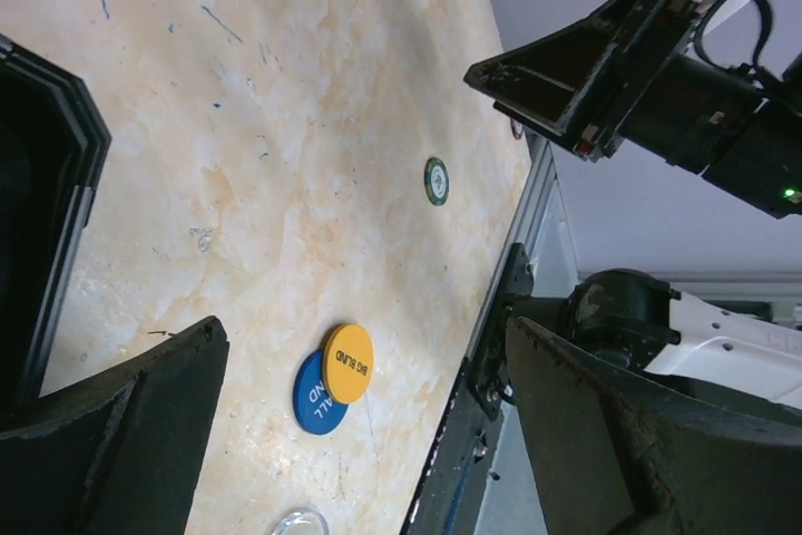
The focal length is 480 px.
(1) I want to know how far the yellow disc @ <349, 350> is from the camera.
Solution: The camera is 28.9 cm from the yellow disc @ <349, 350>.
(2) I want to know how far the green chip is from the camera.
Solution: The camera is 39.7 cm from the green chip.
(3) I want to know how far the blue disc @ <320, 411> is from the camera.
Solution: The camera is 27.3 cm from the blue disc @ <320, 411>.
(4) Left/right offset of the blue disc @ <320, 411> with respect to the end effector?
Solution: Around 2.6 cm to the left.
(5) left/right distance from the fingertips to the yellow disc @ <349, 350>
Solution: Should be 1.0 cm to the left.
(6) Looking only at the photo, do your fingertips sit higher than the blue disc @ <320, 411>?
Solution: Yes.
